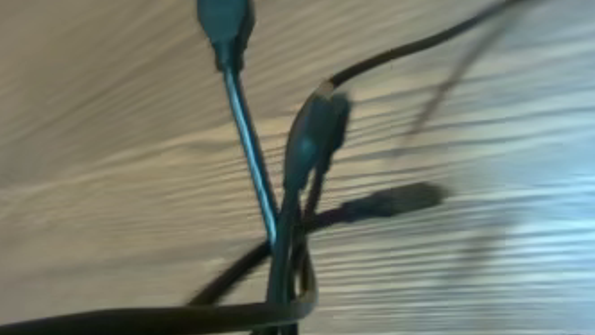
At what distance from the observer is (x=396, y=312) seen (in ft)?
0.936

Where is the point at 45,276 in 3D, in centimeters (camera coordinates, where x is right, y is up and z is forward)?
(-18.6, -8.0, 42.2)

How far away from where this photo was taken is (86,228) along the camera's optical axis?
41.0 cm

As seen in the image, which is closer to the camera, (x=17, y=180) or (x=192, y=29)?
(x=192, y=29)

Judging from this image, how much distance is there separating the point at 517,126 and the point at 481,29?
54 mm

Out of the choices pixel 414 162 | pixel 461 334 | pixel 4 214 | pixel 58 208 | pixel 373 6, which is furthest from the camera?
pixel 4 214

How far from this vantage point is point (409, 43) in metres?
0.310

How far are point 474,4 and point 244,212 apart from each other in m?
0.169

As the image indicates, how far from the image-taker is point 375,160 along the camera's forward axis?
30.7 cm

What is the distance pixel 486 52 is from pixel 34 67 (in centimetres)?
37.6

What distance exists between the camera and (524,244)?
263 mm

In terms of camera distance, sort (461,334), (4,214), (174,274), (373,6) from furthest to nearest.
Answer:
(4,214), (174,274), (373,6), (461,334)

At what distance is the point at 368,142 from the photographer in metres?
0.311

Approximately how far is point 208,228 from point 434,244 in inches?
5.47

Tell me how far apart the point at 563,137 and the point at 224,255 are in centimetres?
19.2

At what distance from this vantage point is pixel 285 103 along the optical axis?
0.343 m

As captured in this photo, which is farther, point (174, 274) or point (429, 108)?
point (174, 274)

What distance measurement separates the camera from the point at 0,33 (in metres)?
0.528

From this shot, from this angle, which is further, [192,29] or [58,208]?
[58,208]

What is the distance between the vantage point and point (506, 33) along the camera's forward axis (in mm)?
285

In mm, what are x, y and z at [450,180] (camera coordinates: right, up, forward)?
(74, -6, 285)

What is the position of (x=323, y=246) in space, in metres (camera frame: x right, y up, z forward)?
(0.013, -0.042, 0.312)

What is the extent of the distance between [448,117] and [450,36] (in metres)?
0.043
